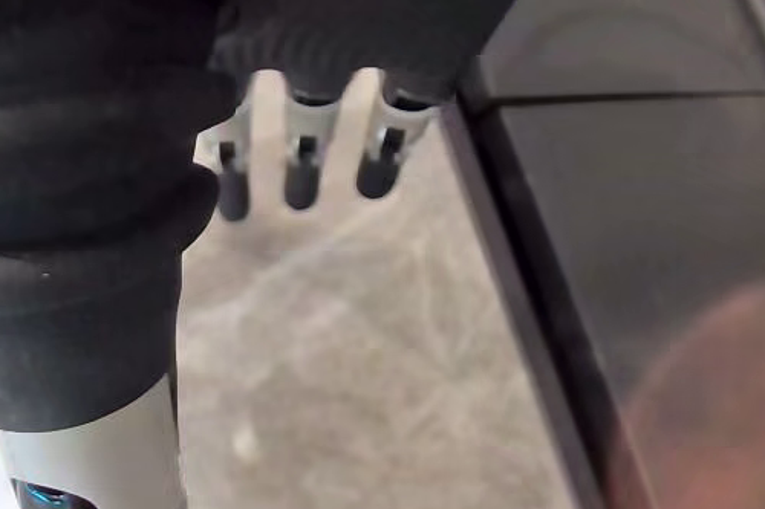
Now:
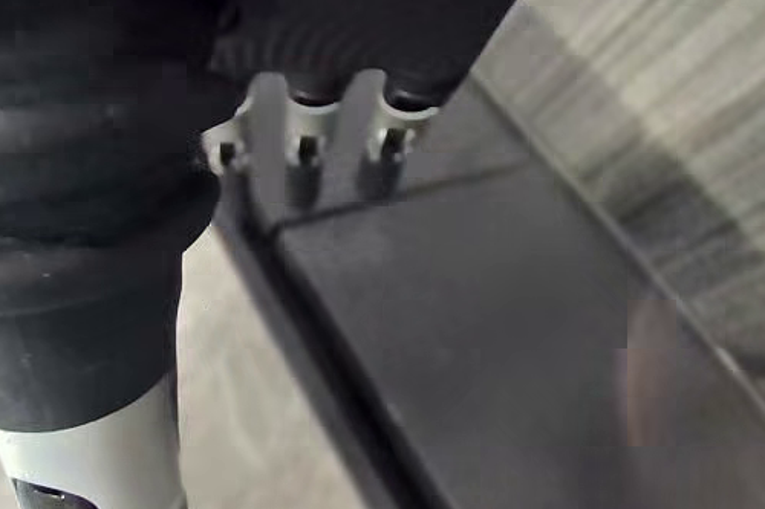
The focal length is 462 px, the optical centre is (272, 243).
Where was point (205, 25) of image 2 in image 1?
on the gripper
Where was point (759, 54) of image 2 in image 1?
out of view
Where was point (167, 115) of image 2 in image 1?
on the gripper
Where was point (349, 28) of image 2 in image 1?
on the gripper
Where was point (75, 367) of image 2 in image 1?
on the gripper
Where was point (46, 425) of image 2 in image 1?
on the gripper
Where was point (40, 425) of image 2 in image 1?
on the gripper
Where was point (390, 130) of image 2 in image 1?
on the gripper
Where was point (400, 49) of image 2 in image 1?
on the gripper
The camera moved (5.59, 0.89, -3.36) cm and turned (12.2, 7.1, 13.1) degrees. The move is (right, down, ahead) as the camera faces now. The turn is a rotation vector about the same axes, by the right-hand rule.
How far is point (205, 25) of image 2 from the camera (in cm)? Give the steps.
Same point in image 1: it moves with the camera, so can't triangulate
Estimated depth ≈ 5.5 cm
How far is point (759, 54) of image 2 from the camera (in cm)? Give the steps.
Same point in image 1: out of view, so can't triangulate
Estimated depth ≈ 50.3 cm
